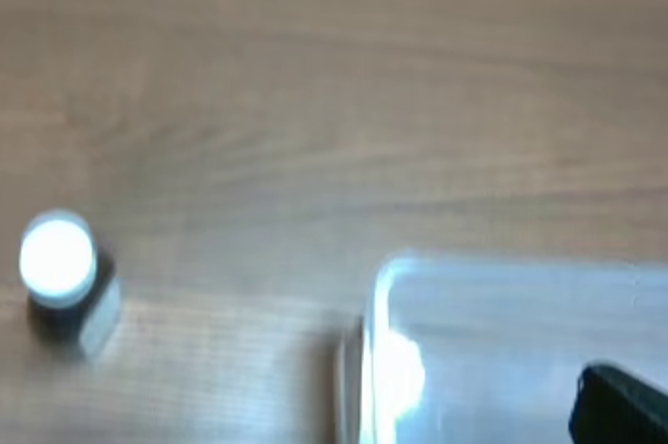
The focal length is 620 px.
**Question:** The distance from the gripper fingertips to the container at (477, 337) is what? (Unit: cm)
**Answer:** 32.8 cm

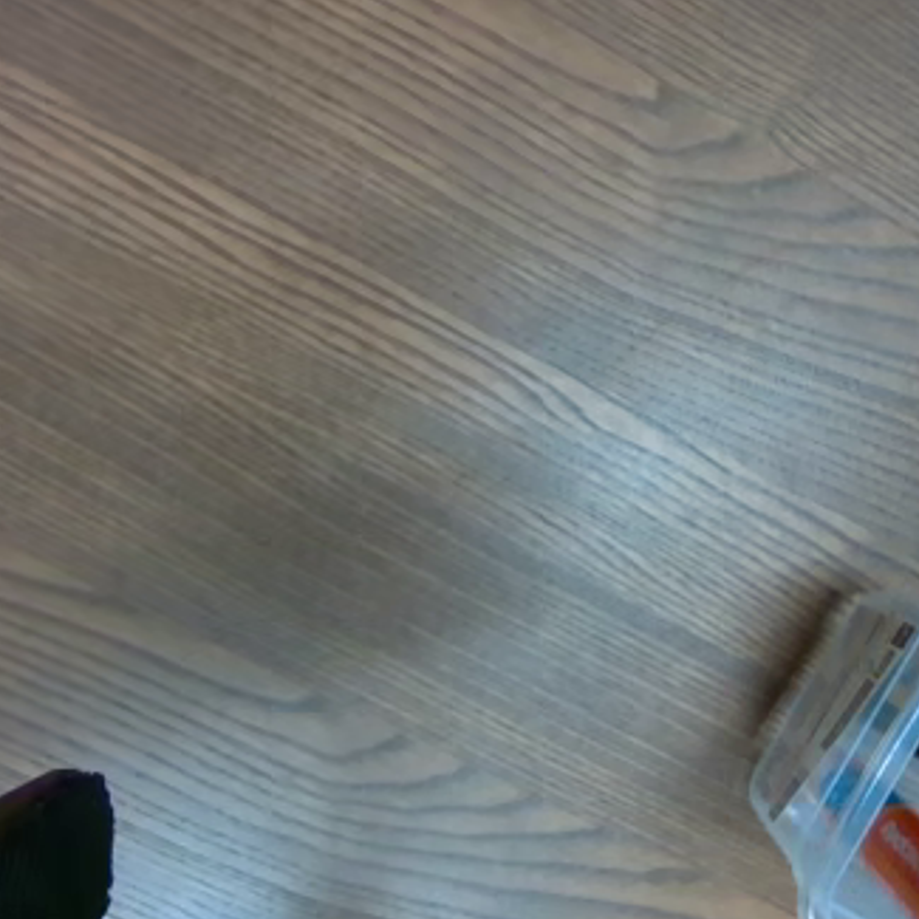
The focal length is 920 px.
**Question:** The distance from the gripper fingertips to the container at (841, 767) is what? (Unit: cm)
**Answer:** 25.6 cm

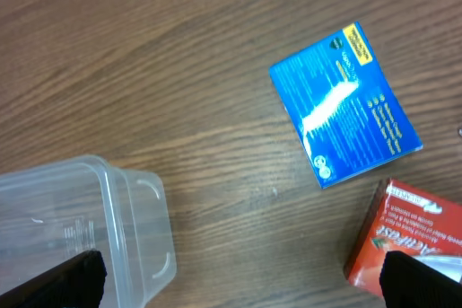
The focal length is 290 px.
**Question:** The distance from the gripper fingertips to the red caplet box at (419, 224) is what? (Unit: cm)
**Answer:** 17.9 cm

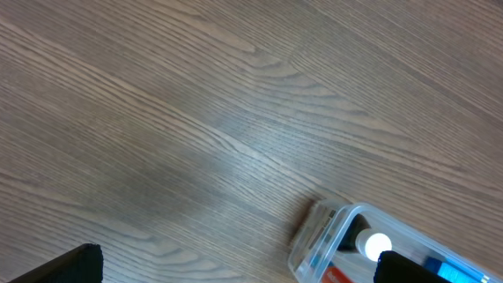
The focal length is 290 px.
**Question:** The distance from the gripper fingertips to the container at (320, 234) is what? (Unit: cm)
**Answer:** 27.2 cm

